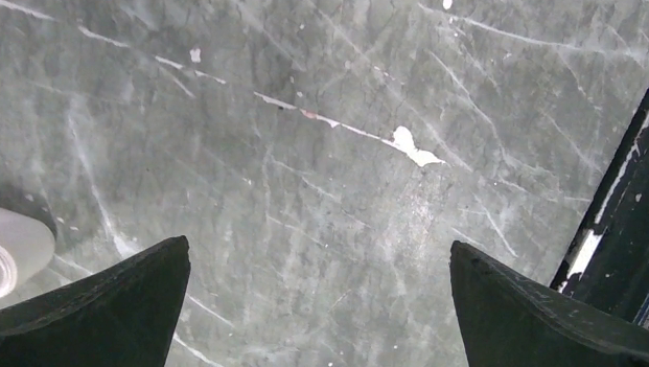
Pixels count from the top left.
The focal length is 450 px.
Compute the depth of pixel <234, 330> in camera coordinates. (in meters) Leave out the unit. 0.288
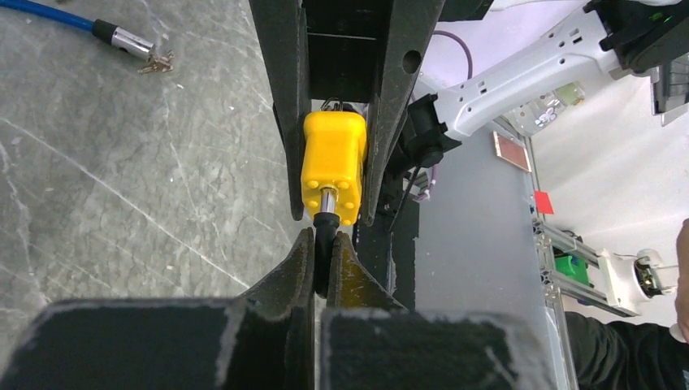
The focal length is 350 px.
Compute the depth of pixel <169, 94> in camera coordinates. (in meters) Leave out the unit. 0.431
